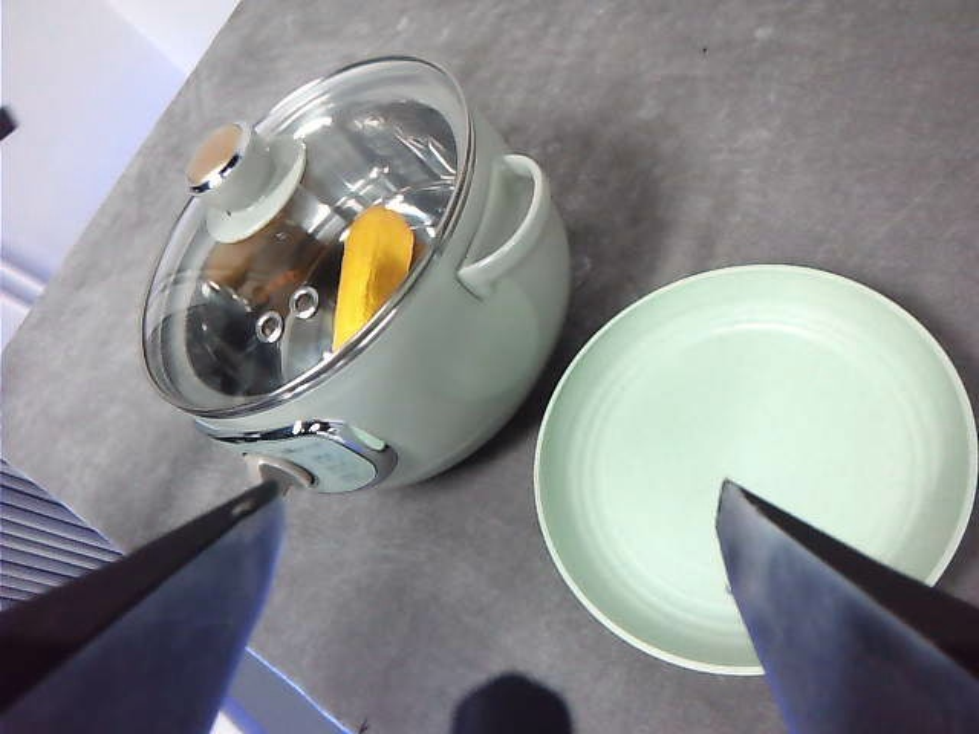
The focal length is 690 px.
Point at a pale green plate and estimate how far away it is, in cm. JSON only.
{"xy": [776, 378], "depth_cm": 34.6}
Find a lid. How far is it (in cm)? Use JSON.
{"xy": [372, 136], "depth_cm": 43.7}
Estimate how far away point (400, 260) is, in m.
0.45
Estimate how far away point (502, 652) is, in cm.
36.2
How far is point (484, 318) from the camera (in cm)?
34.7
